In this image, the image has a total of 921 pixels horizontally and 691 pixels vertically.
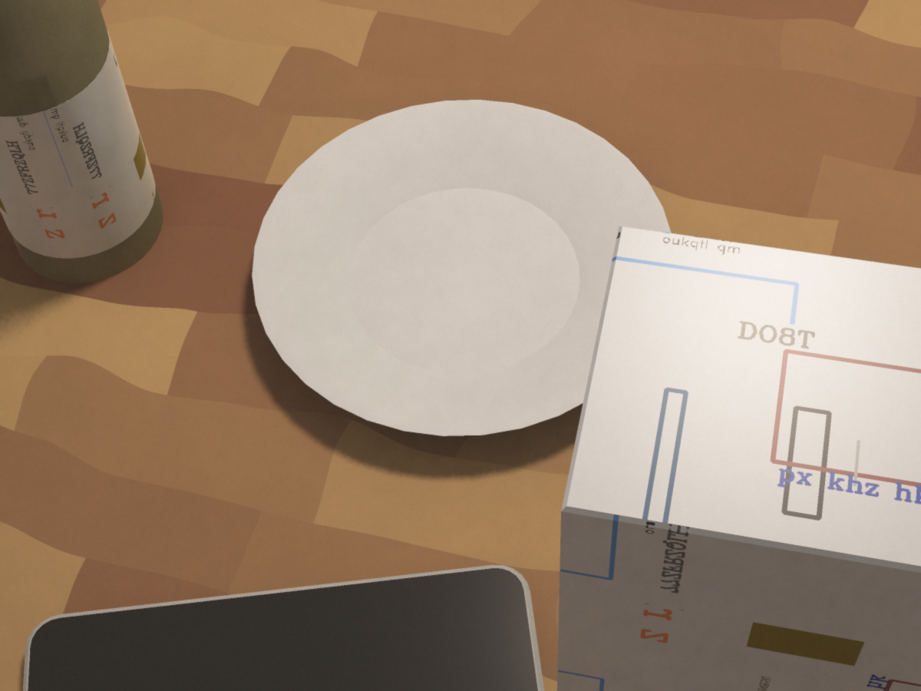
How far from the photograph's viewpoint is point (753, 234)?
0.57 metres

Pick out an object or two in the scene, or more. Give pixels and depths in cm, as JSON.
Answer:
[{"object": "plate", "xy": [448, 264], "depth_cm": 56.5}]

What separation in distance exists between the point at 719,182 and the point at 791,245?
0.127 ft

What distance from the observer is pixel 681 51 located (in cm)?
62.5

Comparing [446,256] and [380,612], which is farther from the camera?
[446,256]

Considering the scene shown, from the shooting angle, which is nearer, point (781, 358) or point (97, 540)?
point (781, 358)

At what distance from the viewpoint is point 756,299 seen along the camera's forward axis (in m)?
0.29

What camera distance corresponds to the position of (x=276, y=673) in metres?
0.47

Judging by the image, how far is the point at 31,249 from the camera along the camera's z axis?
1.840 feet

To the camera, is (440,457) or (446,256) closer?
(440,457)

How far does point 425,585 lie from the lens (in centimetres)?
48.8

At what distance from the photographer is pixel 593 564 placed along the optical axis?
0.931 ft

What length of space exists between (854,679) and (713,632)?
0.03m

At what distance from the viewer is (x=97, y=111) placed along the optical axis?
1.689ft

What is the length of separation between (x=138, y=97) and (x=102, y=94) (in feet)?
0.37

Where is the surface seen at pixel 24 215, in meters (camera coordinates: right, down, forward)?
(-0.152, -0.045, 0.543)

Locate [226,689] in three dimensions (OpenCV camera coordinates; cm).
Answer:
(-7.1, 10.4, 47.2)

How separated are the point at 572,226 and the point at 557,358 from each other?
0.06m
